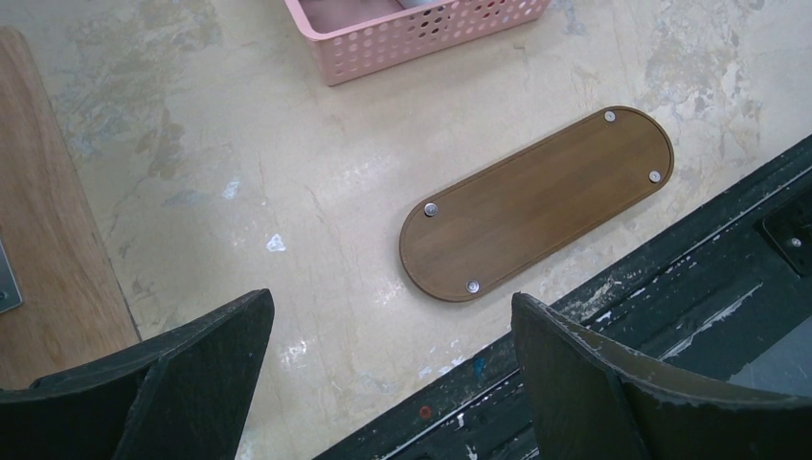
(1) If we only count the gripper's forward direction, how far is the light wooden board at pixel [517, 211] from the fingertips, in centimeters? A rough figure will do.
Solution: 19 cm
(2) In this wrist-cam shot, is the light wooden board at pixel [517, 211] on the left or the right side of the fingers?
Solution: right
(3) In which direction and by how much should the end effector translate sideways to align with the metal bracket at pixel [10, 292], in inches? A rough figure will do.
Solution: 13 in to the left
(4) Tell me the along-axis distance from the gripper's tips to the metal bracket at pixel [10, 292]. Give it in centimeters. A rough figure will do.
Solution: 11 cm
